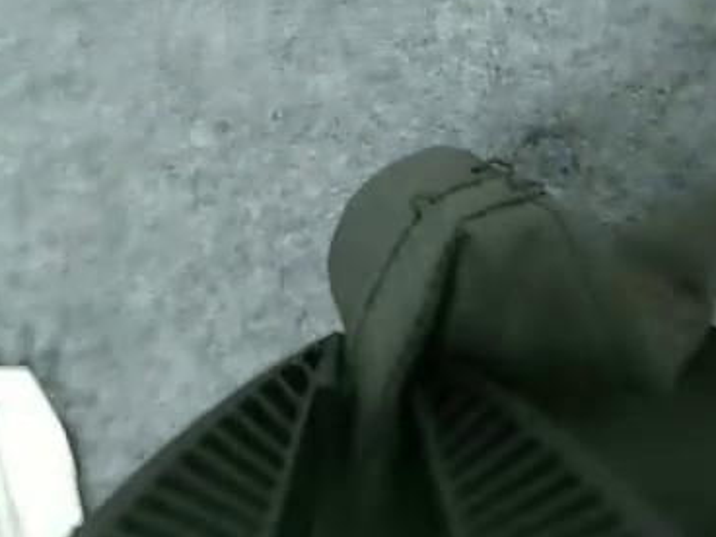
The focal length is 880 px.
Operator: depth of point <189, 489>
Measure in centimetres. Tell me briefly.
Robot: Maybe 10.1 centimetres.
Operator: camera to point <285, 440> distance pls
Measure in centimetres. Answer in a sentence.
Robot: It's roughly 11.0 centimetres from the lens.
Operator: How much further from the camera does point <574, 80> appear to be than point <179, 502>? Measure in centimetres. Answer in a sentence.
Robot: It's 10.3 centimetres farther away.
